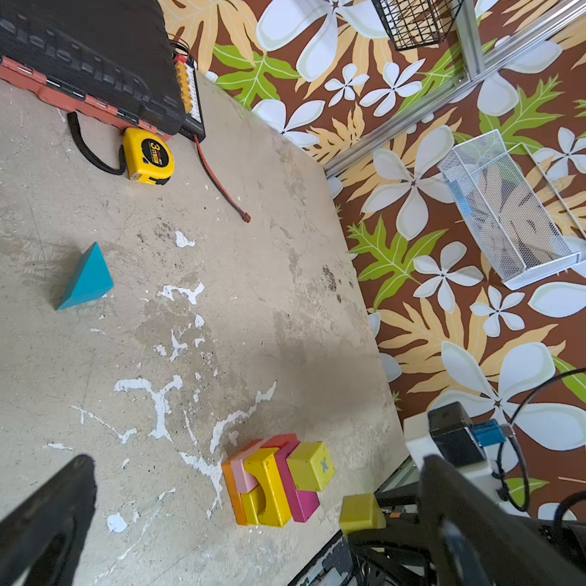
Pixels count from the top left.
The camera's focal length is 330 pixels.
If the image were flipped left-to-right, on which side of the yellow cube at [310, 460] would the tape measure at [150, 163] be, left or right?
Right
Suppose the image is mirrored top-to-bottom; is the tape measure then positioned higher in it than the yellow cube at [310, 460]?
No
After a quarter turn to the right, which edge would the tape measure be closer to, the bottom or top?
Top
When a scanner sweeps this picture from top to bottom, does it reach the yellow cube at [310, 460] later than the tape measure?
Yes
